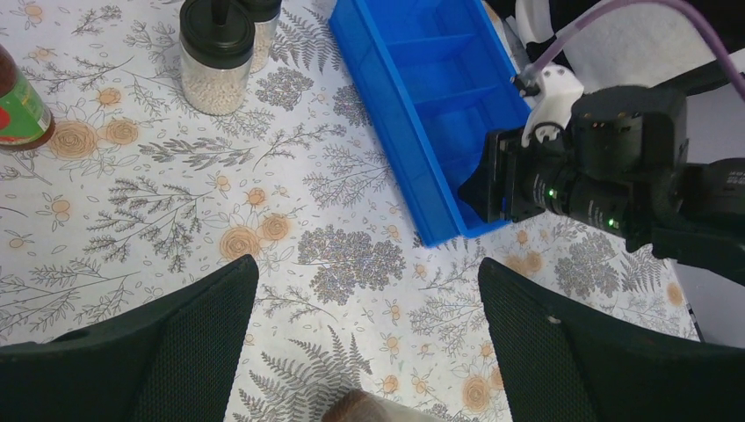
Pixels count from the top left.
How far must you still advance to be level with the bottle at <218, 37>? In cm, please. 24.1 cm
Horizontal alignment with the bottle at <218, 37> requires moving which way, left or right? left
